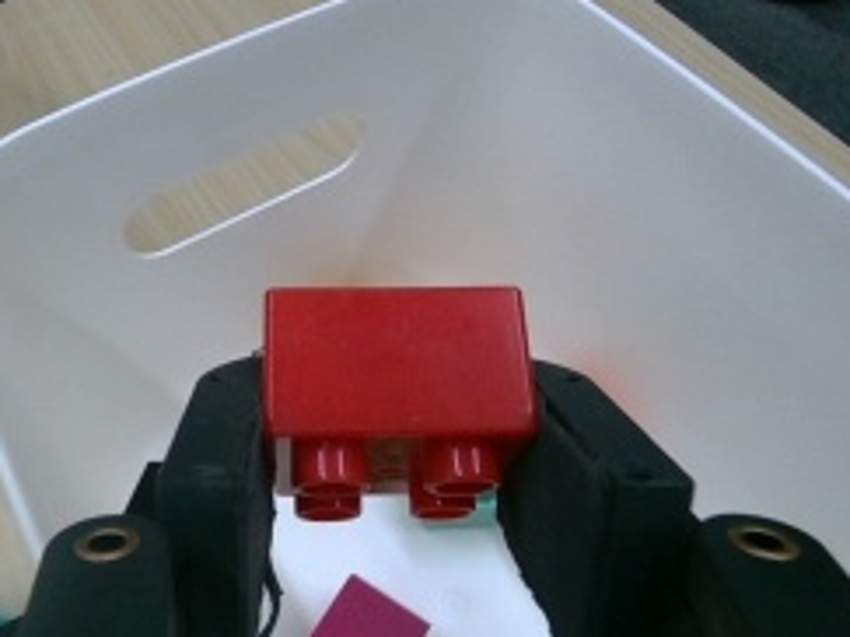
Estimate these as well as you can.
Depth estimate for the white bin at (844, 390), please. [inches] The depth is 7.5 in.
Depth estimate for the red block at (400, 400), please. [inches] The depth is 3.5 in.
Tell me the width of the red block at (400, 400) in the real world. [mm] Around 31 mm across.
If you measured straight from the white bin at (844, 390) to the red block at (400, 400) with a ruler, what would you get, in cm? Around 15.9 cm, point to point.
